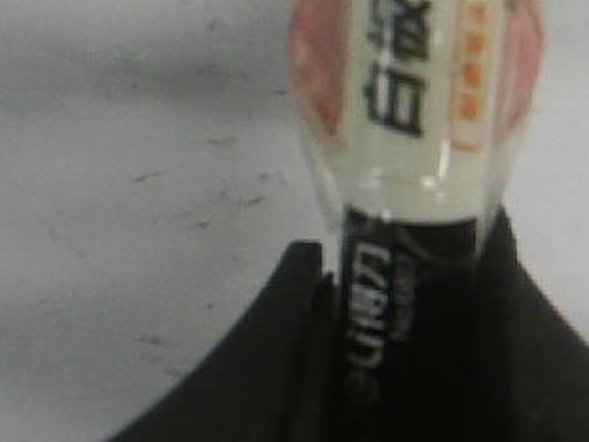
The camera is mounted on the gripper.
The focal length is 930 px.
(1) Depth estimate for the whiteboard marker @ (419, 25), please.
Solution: roughly 0.089 meters
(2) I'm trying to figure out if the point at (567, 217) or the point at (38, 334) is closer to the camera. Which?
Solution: the point at (567, 217)
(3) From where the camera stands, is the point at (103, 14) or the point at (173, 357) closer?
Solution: the point at (103, 14)
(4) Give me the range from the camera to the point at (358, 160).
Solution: roughly 0.095 meters
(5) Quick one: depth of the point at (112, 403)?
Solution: roughly 0.263 meters
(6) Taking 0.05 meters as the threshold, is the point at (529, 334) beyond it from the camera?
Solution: yes
